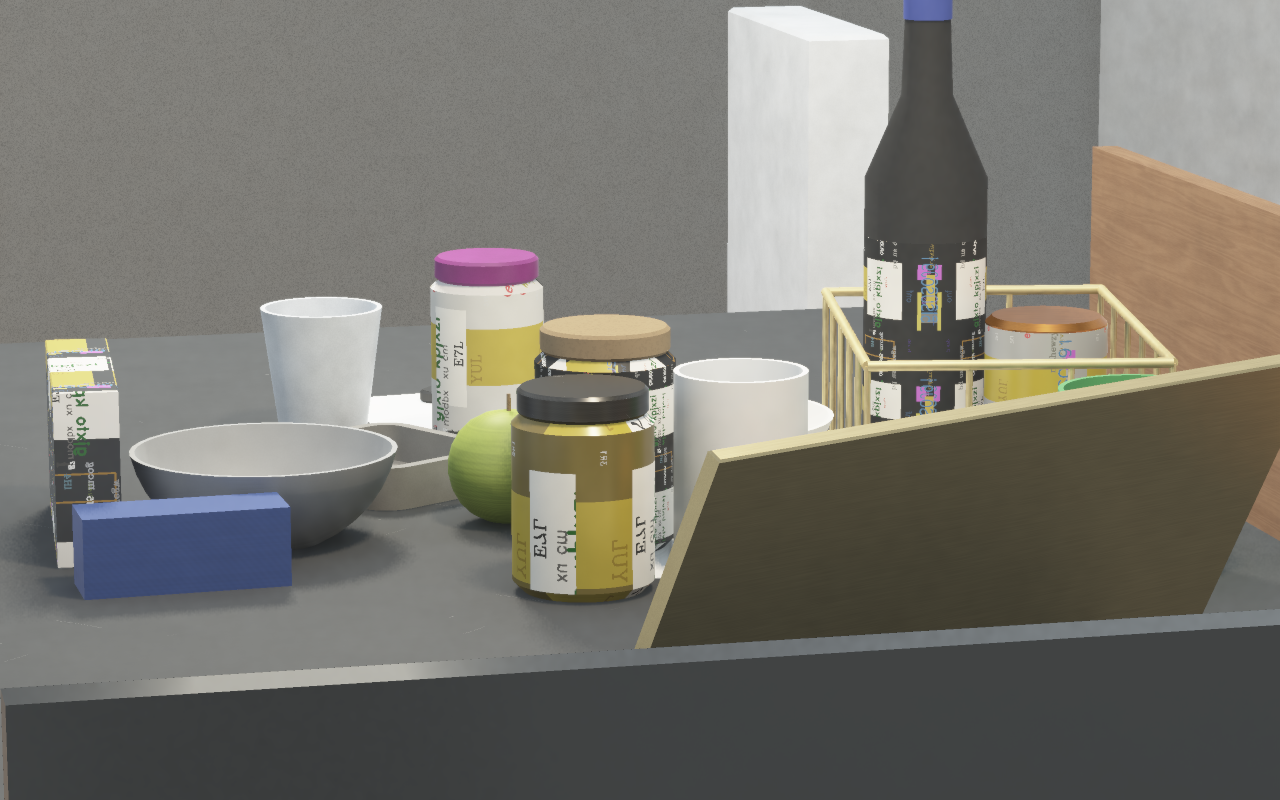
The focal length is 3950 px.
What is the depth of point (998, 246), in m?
6.277
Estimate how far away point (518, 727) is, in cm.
123.5
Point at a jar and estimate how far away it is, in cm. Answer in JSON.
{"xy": [583, 488], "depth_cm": 212.9}
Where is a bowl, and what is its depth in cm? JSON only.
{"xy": [272, 455], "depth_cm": 236.1}
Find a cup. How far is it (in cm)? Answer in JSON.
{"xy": [322, 358], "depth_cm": 253.9}
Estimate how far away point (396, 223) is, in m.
5.754
